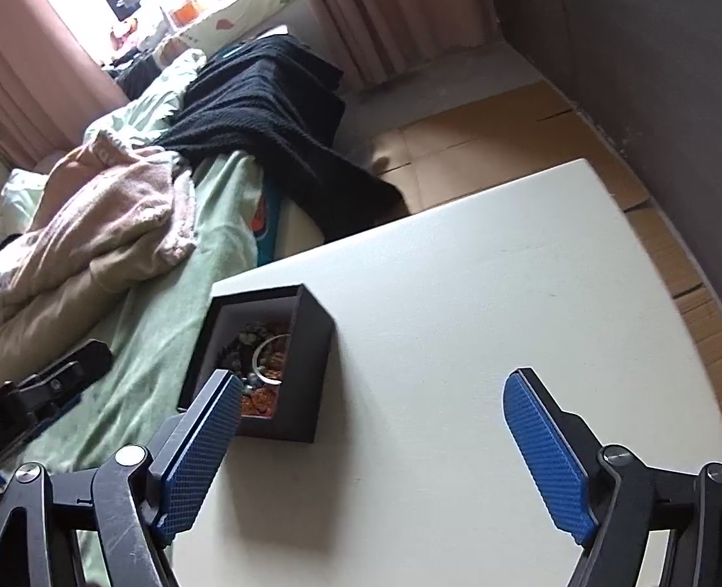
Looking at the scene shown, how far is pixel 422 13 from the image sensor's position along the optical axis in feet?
4.084

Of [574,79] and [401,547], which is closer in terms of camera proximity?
[401,547]

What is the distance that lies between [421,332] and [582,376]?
128 millimetres

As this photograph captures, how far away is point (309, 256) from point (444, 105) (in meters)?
1.112

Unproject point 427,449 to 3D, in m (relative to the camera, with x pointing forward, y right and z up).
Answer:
(0.253, 0.045, -0.107)

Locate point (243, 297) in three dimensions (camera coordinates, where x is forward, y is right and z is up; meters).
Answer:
(0.340, -0.103, -0.004)

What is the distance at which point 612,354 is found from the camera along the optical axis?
0.227 metres

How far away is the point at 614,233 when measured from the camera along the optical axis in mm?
272

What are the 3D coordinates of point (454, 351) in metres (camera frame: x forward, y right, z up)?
(0.286, 0.069, -0.044)

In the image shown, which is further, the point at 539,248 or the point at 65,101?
the point at 65,101

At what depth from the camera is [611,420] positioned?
20.6cm

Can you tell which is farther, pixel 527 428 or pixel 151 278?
pixel 151 278

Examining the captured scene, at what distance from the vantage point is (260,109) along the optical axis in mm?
771

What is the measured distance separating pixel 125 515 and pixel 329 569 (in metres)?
0.227

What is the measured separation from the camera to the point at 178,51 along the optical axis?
1.359m

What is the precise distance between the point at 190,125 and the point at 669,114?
96.0 cm

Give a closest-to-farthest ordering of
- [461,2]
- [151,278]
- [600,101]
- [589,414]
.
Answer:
[589,414]
[151,278]
[600,101]
[461,2]

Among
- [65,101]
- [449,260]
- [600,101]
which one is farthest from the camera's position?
[65,101]

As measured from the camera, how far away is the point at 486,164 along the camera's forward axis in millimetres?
1013

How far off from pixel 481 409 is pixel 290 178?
0.654 metres

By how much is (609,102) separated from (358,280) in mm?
868

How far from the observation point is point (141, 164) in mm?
588

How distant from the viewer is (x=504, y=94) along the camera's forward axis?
1.168 metres
